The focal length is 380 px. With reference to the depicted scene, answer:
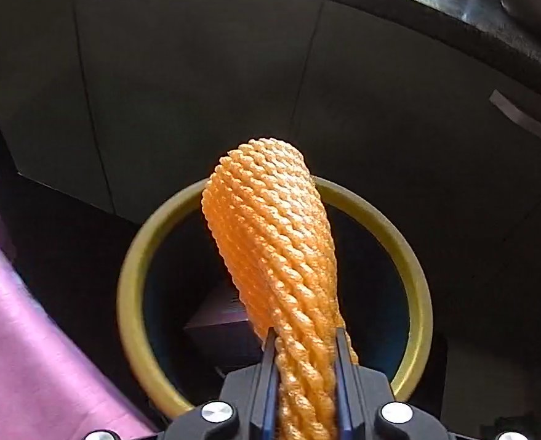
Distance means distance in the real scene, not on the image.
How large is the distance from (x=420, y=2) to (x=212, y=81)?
314 mm

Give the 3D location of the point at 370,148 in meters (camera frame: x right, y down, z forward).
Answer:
(0.144, -0.105, 0.533)

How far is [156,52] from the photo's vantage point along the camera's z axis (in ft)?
1.713

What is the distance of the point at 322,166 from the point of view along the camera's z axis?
1.938 feet

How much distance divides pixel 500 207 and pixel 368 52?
0.318m

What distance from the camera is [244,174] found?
5.83 inches

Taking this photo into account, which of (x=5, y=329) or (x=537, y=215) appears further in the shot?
(x=537, y=215)

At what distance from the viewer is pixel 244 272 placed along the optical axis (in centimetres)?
13.3

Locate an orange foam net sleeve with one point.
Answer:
[280, 239]

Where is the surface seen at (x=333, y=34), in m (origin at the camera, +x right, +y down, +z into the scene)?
(0.072, -0.229, 0.421)

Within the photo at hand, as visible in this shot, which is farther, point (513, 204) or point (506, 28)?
point (513, 204)

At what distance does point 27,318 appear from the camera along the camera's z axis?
0.175 m

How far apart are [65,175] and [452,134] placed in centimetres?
87.9

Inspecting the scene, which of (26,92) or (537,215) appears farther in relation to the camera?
(26,92)

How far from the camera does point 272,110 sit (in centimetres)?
54.2

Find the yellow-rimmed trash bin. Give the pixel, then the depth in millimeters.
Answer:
(135,288), 241 millimeters

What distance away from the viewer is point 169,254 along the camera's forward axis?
0.945 feet

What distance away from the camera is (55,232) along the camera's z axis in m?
0.904

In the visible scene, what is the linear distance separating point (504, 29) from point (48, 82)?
79.2 cm
